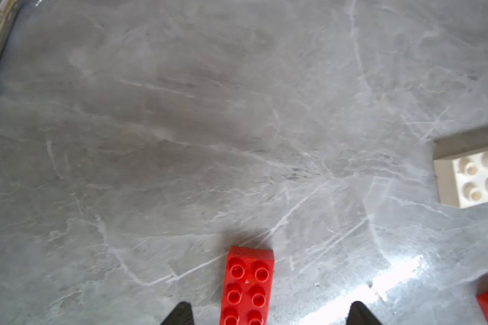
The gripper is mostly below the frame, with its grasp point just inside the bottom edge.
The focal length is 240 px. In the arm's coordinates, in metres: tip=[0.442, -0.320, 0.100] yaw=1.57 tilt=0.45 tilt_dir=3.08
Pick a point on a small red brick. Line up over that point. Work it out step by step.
Small red brick: at (247, 290)
Spot straight below the gripper: (265, 259)
Error right in the picture ≈ -0.013 m
Error up in the picture ≈ -0.020 m
Picture right, in the arm's axes = (cos(yaw), sin(yaw)) = (cos(1.57), sin(1.57)) = (0.001, 1.000)
Picture up, in the arm's axes = (-sin(yaw), cos(yaw)) = (-1.000, 0.001)
Move = error right · picture right + error up · picture up = -0.013 · (0.001, 1.000) + (-0.020) · (-1.000, 0.001) = (0.020, -0.013) m
New position = tip + move = (0.442, -0.320) + (0.020, -0.013) = (0.462, -0.333) m
Length of the move = √(0.020² + (-0.013)²) = 0.024 m
Lined up to begin with (within 0.02 m)? 0.024 ≥ 0.02, so no
